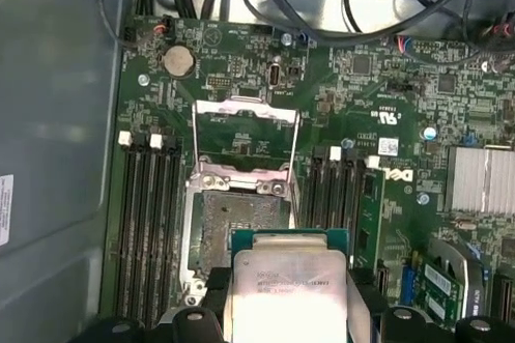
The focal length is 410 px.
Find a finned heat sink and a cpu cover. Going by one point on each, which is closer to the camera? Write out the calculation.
Finned heat sink: pixel (485, 179), depth ≈ 26.4 cm
Cpu cover: pixel (221, 109), depth ≈ 23.4 cm
Compare the depths: 23.4 < 26.4
Closer: cpu cover
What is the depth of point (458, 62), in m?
0.269
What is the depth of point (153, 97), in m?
0.279
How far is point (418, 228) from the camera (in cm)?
27.4
